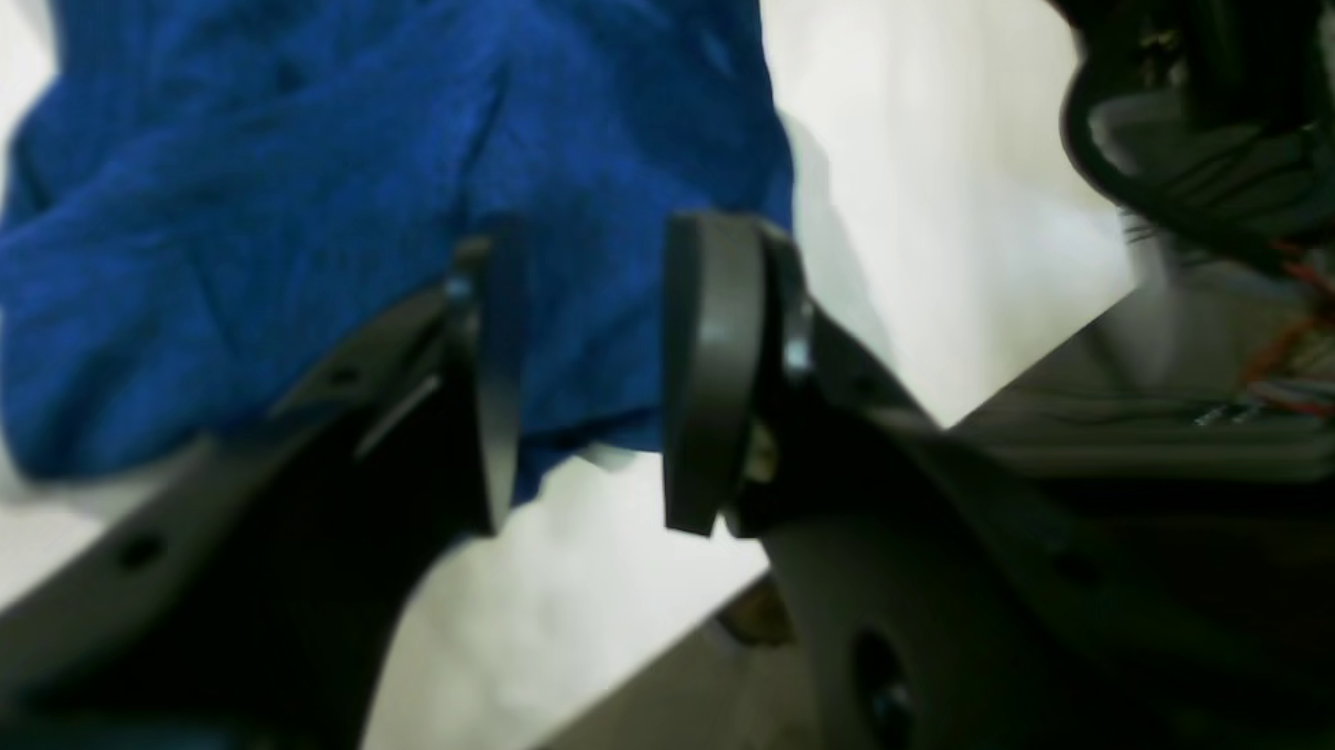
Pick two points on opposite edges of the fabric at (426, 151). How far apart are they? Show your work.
Actual size: about 23.4 cm
Edges: (18, 134), (790, 167)
Size in the image = sqrt((790 - 18)^2 + (167 - 134)^2) = 773 px
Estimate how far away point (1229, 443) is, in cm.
79.0
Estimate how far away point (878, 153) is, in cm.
36.5
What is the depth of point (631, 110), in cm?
24.9
